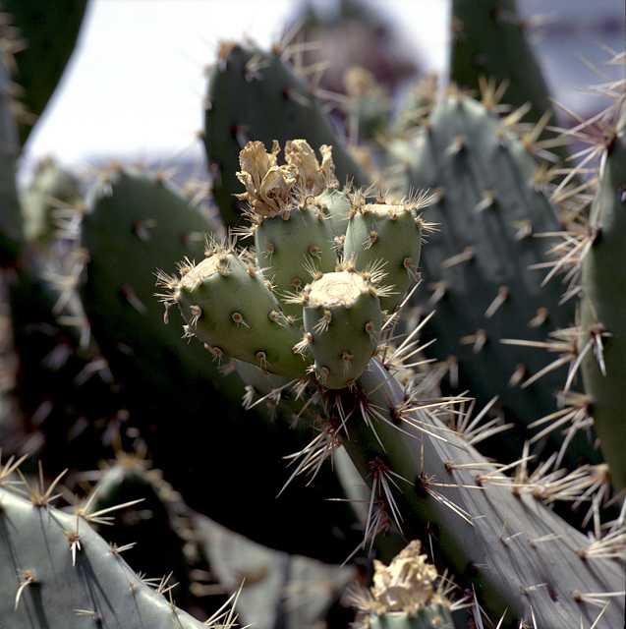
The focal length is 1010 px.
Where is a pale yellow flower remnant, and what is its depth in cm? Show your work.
Position in the image: (264, 179)
Edge pixels: (253, 142), (276, 214)
Apparent size = √((276 − 253)² + (214 − 142)²) = 76 px
True size ≈ 3.8 cm
Distance = focal length × true size ÷ apparent size = 1010 × 3.8 ÷ 76 = 50.5 cm
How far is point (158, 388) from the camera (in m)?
0.75
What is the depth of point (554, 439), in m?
0.74
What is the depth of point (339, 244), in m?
0.53
